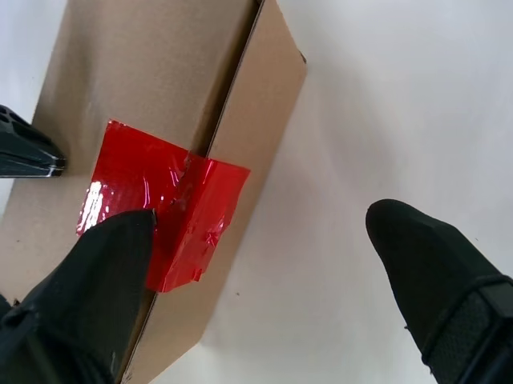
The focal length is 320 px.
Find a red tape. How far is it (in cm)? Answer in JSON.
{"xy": [143, 172], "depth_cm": 10.9}
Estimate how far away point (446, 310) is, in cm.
6.5
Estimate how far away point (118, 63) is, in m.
0.12
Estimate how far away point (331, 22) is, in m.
0.15
